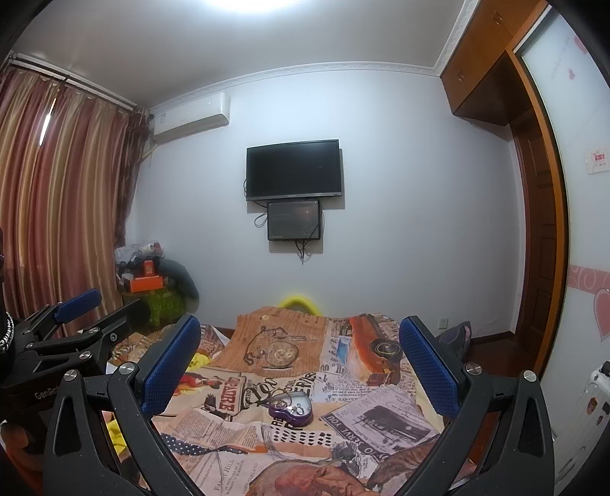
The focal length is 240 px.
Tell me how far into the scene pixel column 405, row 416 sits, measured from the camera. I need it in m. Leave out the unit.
0.387

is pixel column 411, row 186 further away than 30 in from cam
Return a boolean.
true

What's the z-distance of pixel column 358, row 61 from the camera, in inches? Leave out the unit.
60.7

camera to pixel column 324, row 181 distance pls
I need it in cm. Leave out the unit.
165.5

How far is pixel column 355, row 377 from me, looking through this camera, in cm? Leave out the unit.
69.5

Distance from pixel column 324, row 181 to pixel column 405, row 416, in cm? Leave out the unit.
154.4

